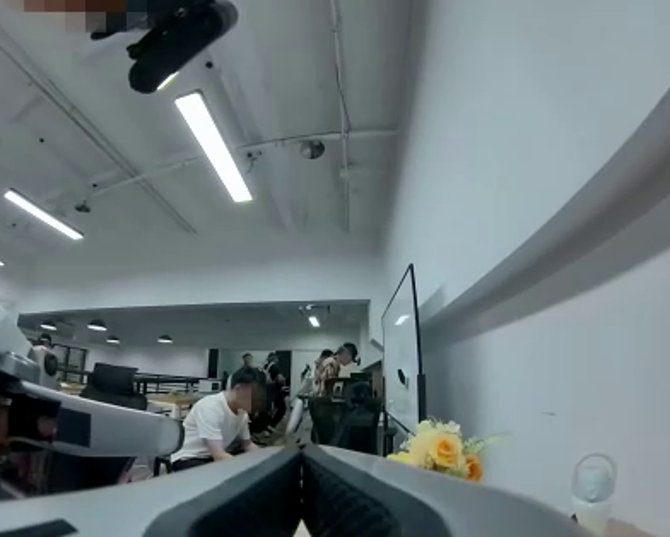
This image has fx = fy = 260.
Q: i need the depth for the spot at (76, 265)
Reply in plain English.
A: It's about 371 centimetres away.
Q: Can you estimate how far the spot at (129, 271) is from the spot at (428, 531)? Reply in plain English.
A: Estimated: 517 centimetres.
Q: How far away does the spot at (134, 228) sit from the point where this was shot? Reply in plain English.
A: The depth is 378 centimetres.
